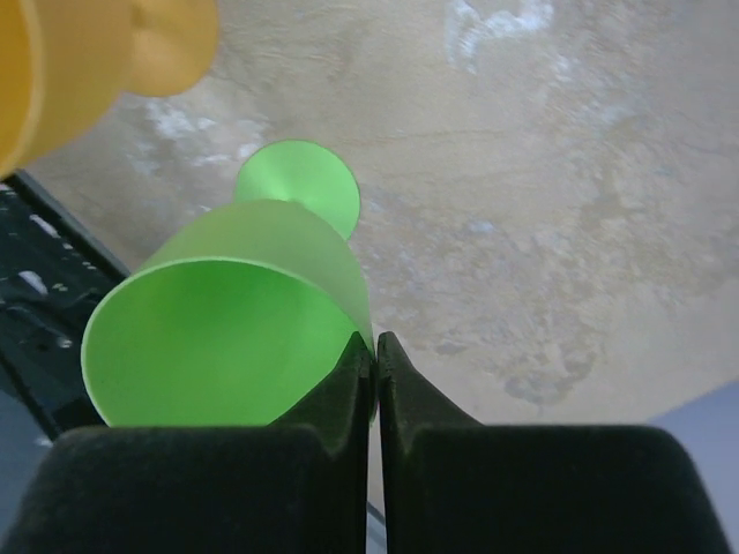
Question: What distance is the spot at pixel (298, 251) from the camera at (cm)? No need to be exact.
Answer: ~13cm

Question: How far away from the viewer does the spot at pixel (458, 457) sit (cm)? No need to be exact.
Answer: ~3cm

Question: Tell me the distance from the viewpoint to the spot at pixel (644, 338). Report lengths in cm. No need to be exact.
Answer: ~35cm

